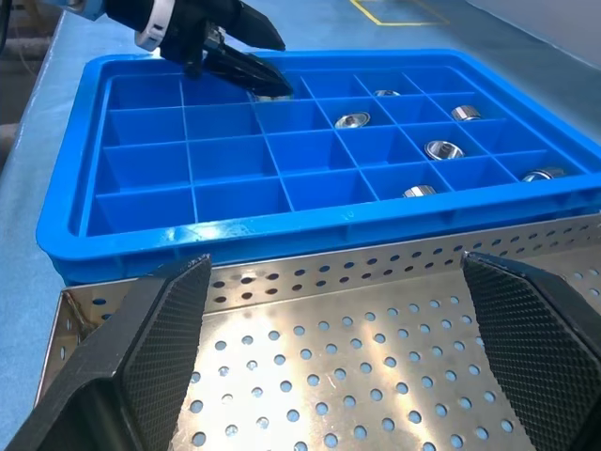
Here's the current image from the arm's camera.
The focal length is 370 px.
camera to the surface at (471, 407) distance pls
[cm] Use a full sentence.

Relative to the camera, the surface at (471, 407) sits at a depth of 19.4cm.

Which has the larger distance to the camera, the surface at (198, 430) or the surface at (48, 276)? Use a full sentence.

Of the surface at (198, 430) and the surface at (48, 276), the more distant from the viewpoint is the surface at (48, 276).

Is the surface at (370, 317) less than 14cm out from the lens? Reply YES or NO.

NO

Depth reading at the surface at (127, 260), in cm? Use a full sentence.

In this image, the depth of the surface at (127, 260) is roughly 17.3cm.

which is deeper the surface at (425, 18) or the surface at (154, 435)
Use a full sentence.

Comparing the surface at (425, 18) with the surface at (154, 435), the object at greater depth is the surface at (425, 18).

Estimate, in the real 3D scene, the distance from the surface at (425, 18) to the surface at (154, 435). [cm] Use a full sentence.

Measured point to point, the surface at (425, 18) and the surface at (154, 435) are 94.1cm apart.

